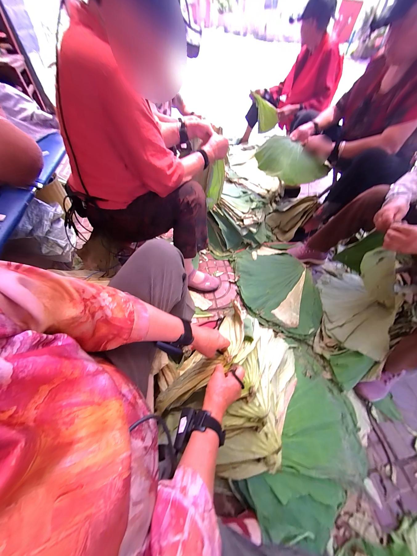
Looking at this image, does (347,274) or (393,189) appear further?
(347,274)

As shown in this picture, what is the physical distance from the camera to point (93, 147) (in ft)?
1.709

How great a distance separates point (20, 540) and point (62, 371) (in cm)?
10.4

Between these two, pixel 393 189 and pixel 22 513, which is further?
pixel 393 189

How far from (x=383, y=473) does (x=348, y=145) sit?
1272mm

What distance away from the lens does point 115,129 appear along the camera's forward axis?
1.588ft

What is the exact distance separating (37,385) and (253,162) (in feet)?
4.879

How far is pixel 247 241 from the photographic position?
102.0 cm

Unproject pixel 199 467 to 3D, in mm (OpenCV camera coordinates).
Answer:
(-14, 287, 275)

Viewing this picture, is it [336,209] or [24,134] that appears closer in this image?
[24,134]

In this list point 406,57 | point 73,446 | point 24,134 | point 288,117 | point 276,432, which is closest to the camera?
point 73,446

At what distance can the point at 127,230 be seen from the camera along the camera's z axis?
27.21 inches

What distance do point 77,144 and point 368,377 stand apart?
116.9 cm

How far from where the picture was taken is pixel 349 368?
2.082ft

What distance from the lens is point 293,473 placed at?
484 millimetres

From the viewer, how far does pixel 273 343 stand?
0.637m

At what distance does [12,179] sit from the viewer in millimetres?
575

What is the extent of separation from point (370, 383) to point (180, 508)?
0.746 meters

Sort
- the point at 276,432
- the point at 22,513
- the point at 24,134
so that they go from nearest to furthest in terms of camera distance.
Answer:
the point at 22,513, the point at 276,432, the point at 24,134

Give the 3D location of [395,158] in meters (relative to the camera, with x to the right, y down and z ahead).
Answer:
(0.827, -0.528, 0.803)

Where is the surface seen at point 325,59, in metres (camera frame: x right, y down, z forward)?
(0.847, -1.589, 1.318)

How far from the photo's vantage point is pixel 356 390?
2.132ft

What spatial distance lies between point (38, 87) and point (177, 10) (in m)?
2.186
